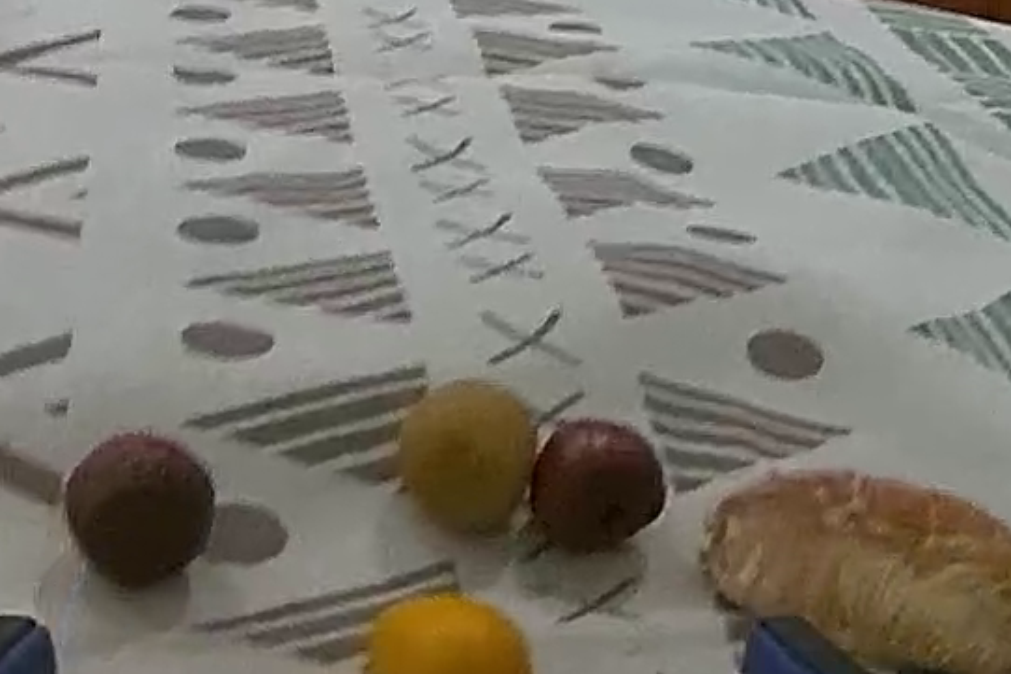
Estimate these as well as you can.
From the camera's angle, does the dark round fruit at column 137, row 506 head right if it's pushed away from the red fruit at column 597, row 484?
No
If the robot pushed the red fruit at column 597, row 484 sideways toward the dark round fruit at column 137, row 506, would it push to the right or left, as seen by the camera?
Left
